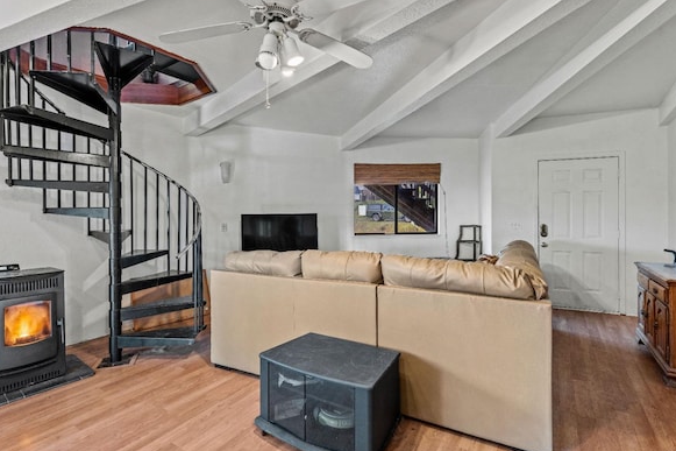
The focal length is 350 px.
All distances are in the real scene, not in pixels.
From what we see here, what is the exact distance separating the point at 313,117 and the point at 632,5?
3.25 meters

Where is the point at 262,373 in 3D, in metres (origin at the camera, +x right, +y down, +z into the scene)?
(-0.42, 0.83, 1.98)

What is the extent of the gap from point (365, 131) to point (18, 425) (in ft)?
13.9

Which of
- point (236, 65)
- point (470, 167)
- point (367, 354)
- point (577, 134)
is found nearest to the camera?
point (367, 354)

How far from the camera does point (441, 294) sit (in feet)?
6.48

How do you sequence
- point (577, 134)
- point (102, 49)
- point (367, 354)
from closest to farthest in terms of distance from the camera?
point (367, 354) < point (102, 49) < point (577, 134)

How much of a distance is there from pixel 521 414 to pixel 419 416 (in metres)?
0.57

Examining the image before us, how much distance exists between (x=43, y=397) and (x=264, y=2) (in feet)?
9.81

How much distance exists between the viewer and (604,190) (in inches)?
165

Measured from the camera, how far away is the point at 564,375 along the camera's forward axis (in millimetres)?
2655

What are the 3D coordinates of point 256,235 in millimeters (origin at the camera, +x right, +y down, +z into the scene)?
(-1097, 140, 4717)

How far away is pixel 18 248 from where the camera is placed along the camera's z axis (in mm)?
3144

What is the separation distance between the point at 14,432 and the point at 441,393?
8.21ft

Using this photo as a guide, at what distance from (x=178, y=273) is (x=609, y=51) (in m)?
4.34

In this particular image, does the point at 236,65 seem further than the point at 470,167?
No

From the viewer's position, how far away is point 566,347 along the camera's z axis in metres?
3.18

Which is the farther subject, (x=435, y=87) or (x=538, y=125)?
(x=538, y=125)

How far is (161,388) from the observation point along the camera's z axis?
8.49 feet

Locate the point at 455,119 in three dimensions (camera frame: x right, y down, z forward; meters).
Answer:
(1.58, -1.42, 4.56)

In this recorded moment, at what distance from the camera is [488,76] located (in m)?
3.45

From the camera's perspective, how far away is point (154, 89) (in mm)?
3854

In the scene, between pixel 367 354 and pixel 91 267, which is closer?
pixel 367 354

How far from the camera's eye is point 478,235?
17.2ft
